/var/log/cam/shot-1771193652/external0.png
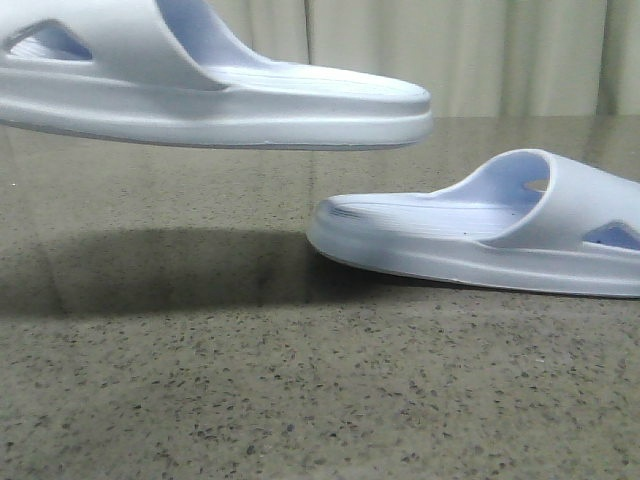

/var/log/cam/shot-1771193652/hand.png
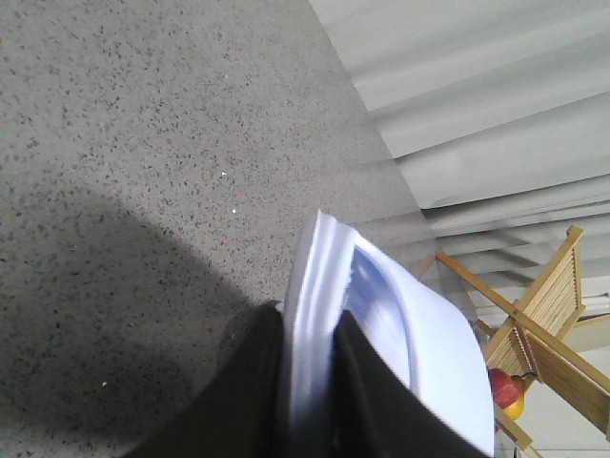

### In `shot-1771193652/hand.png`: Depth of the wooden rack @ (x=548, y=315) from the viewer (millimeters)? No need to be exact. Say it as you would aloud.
one thousand fifty-seven millimetres

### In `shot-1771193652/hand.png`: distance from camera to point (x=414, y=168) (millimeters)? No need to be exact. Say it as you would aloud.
eight hundred fifty-three millimetres

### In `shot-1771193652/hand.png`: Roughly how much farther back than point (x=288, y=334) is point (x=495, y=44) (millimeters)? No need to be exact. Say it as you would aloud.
five hundred three millimetres

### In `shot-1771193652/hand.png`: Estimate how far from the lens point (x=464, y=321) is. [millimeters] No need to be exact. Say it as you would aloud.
one hundred fifty-six millimetres

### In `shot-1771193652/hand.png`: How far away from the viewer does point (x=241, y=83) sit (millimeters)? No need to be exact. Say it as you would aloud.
three hundred seventy-six millimetres

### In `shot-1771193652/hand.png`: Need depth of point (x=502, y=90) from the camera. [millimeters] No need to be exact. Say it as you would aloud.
six hundred eighty-nine millimetres

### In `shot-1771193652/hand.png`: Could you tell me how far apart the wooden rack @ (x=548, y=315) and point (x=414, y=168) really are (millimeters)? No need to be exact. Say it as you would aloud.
five hundred seven millimetres

